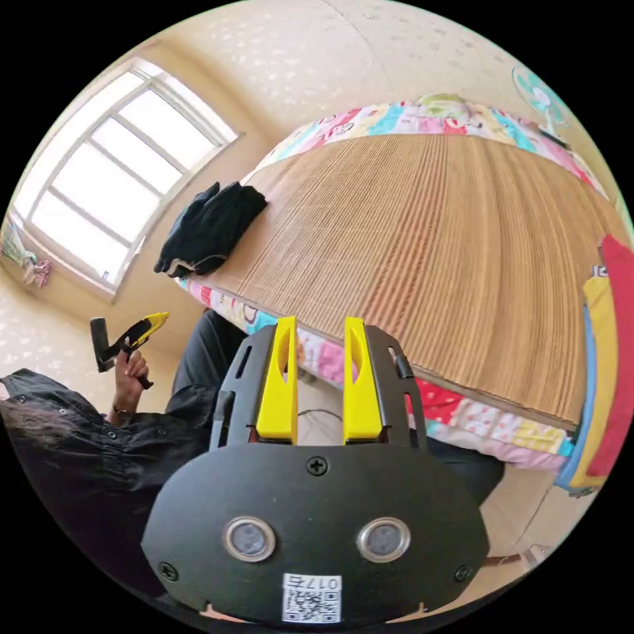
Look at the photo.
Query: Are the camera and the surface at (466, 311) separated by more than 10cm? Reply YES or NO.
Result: YES
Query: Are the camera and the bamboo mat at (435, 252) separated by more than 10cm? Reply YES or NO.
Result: YES
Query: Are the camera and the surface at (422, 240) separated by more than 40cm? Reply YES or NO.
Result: NO
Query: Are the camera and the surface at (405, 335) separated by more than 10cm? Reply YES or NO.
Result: YES
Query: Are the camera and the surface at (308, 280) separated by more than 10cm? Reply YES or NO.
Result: YES
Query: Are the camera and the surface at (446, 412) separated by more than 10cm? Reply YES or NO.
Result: YES
